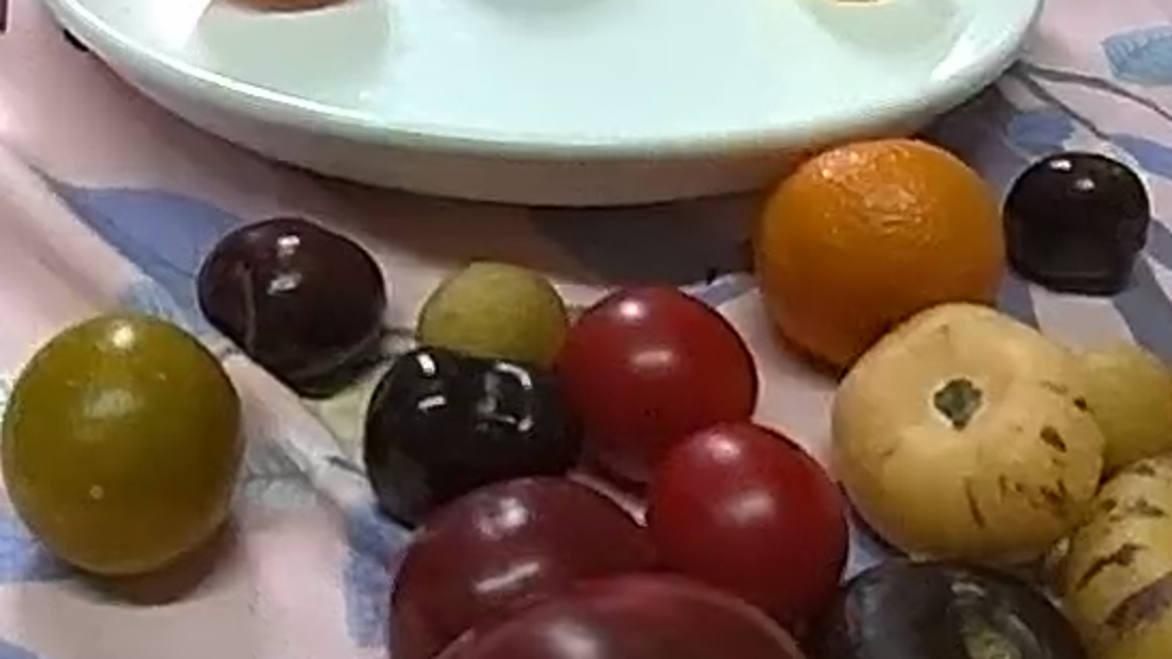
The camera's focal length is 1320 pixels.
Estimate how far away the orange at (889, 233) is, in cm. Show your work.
Real span ~ 4.5 cm
Opposite edges: (762, 291), (986, 189)
Apparent span = sqrt((986 - 762)**2 + (291 - 189)**2) = 246 px
Distance from the camera = focal length * real span / apparent span = 1320 * 4.5 / 246 = 24.1 cm
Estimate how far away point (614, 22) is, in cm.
31.4
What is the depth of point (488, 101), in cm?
28.5
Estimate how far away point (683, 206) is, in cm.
27.2
